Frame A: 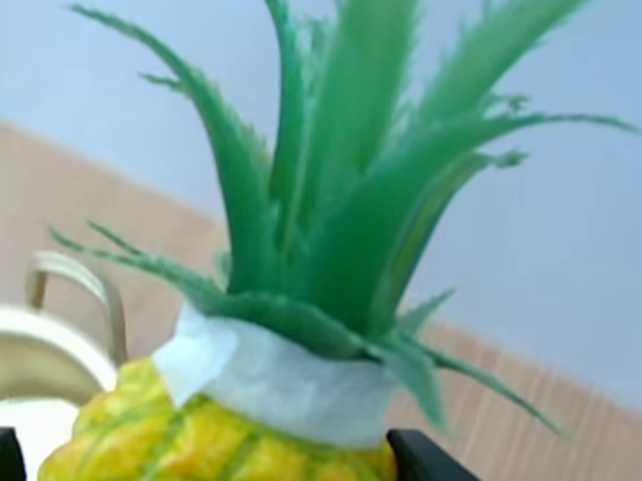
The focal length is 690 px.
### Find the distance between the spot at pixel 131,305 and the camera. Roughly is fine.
39 centimetres

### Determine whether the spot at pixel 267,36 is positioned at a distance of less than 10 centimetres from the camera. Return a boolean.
false

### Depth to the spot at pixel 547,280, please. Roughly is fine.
32 centimetres

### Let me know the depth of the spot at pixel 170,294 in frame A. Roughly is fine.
39 centimetres

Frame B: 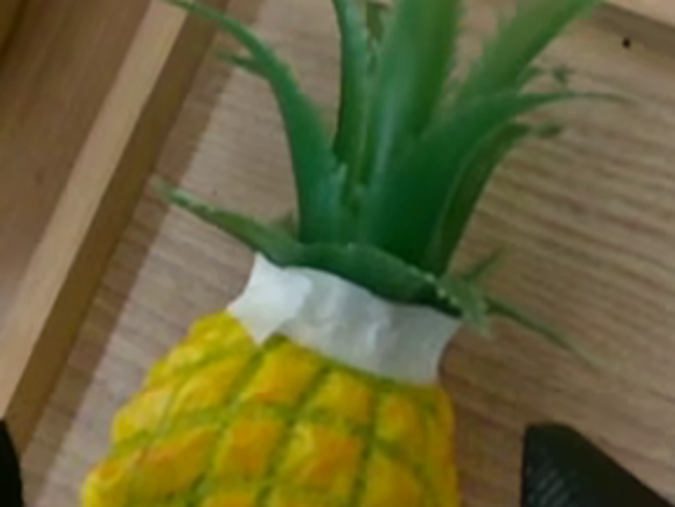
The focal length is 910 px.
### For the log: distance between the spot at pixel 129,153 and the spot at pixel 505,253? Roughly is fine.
8 centimetres

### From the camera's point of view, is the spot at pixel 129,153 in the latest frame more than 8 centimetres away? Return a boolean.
true

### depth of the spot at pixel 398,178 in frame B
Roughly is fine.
13 centimetres

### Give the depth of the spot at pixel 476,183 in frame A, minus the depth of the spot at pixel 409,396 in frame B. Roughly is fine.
15 centimetres

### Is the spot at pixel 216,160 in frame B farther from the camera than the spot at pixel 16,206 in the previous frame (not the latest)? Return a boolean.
false

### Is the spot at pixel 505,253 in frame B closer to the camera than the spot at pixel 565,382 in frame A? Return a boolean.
true

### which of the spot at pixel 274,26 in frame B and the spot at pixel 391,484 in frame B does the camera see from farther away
the spot at pixel 274,26 in frame B

